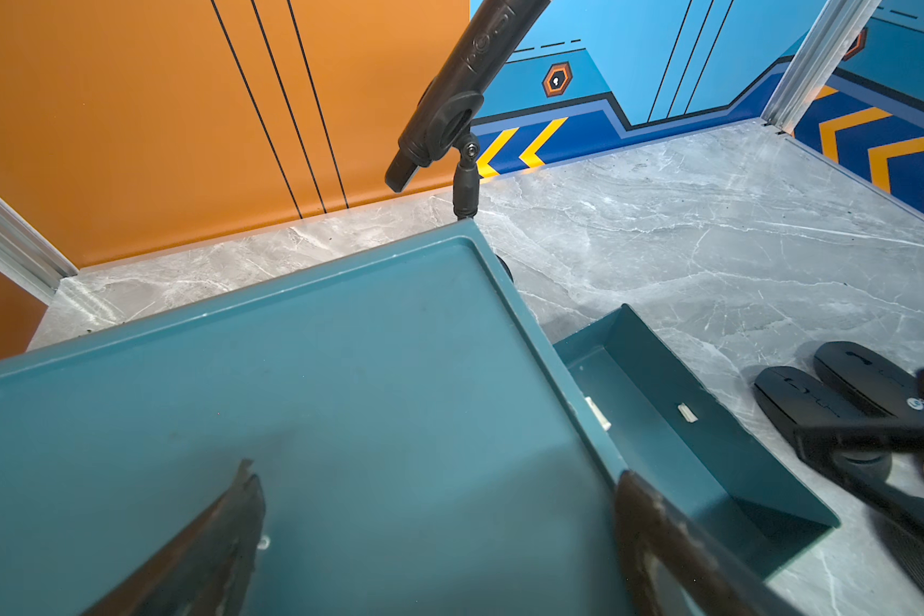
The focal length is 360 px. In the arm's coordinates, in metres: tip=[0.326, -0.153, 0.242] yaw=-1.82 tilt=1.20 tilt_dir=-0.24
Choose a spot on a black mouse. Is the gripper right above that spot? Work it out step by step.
Black mouse: pixel (795, 399)
Where the gripper would land: (443, 502)
Offset right in the image ~ 0.300 m
Offset up in the image ~ 0.114 m
Image right, in the arm's axes = (cos(yaw), sin(yaw)) = (cos(-1.82), sin(-1.82)) = (-0.247, -0.969)
Image up, in the arm's axes = (-sin(yaw), cos(yaw)) = (0.969, -0.247)
Move = offset right * image right + offset up * image up = 0.300 * (-0.247, -0.969) + 0.114 * (0.969, -0.247) = (0.036, -0.319) m
Goal = tip + move = (0.326, -0.153) + (0.036, -0.319) = (0.362, -0.472) m
Length of the move = sqrt(0.036**2 + (-0.319)**2) = 0.321 m
Lined up (within 0.02 m)? 0.321 >= 0.02, so no
